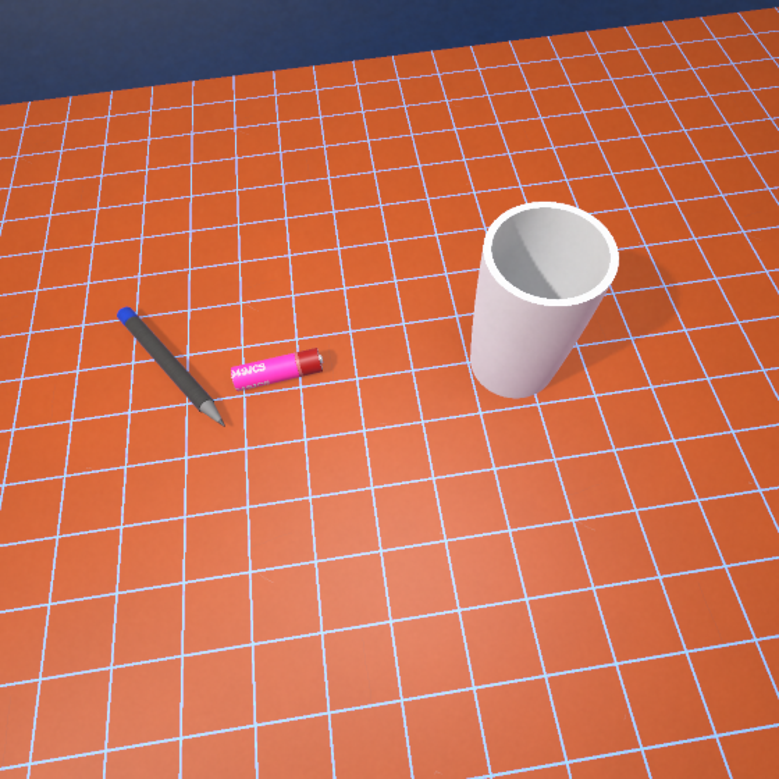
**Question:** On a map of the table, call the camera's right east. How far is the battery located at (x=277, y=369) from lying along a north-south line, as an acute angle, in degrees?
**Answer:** 80

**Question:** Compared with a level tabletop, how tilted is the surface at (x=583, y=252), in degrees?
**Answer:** 89

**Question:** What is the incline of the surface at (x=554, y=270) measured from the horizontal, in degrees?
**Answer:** 88

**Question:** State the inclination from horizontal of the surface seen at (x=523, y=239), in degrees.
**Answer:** 89

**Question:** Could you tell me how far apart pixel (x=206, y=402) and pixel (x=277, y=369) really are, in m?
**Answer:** 0.043

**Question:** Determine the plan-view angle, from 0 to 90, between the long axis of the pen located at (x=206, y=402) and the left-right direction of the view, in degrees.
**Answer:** 46

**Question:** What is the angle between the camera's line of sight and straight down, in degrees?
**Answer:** 26

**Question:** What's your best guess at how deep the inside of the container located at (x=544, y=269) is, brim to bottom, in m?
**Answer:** 0.089

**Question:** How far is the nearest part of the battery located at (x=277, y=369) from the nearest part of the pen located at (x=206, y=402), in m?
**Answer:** 0.014

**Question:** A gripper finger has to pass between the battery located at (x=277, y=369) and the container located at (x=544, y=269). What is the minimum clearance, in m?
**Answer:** 0.085

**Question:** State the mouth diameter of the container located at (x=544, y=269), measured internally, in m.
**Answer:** 0.050

